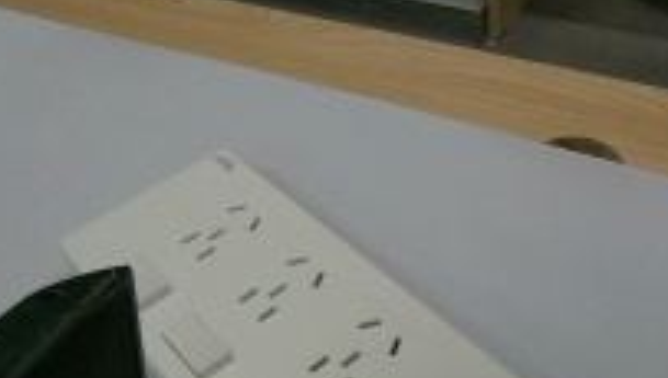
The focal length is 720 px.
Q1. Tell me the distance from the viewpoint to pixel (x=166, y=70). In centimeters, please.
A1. ~45.2 cm

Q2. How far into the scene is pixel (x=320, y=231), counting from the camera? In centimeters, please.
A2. ~29.1 cm

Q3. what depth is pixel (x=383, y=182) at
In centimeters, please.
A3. ~34.6 cm

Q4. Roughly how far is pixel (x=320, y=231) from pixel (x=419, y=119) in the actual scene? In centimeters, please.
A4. ~11.4 cm

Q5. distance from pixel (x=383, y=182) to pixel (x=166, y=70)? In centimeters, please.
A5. ~17.6 cm

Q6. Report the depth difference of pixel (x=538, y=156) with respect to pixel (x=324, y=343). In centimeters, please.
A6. ~9.5 cm

